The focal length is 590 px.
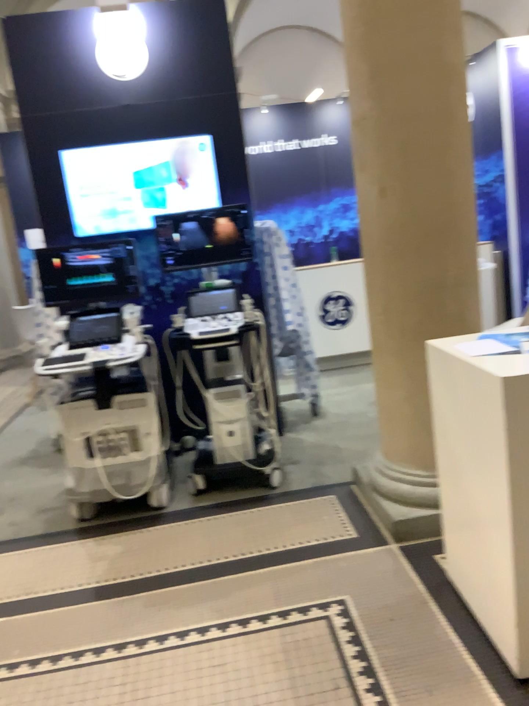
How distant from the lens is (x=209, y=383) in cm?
359

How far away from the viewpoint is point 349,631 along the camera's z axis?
85.2 inches

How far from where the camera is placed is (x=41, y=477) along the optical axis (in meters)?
4.16

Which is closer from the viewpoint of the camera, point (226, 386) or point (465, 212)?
point (465, 212)

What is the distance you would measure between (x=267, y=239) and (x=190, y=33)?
142cm

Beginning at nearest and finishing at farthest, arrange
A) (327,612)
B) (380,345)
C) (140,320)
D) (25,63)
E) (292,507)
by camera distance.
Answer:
1. (327,612)
2. (380,345)
3. (292,507)
4. (140,320)
5. (25,63)

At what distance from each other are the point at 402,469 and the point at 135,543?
142 centimetres

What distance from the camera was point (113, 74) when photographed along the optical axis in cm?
382

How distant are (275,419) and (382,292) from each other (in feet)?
6.18

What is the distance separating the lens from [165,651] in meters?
2.20

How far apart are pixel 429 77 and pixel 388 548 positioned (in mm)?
2078

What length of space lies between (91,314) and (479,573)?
2.52m

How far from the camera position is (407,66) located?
2.52 metres

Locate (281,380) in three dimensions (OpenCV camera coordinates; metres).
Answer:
(0.14, 0.27, 4.52)

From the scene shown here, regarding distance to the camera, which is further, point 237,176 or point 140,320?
point 237,176

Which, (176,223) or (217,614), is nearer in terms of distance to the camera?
(217,614)

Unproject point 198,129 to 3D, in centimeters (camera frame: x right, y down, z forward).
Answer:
(-43, -143, 394)

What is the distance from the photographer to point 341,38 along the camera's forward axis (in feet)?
8.89

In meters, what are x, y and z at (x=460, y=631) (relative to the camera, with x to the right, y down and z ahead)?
(0.68, 0.99, 2.06)

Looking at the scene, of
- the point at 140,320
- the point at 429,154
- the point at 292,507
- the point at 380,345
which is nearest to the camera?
the point at 429,154

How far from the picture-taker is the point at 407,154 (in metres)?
2.57

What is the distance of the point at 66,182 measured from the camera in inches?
149

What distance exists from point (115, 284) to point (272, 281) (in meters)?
1.24
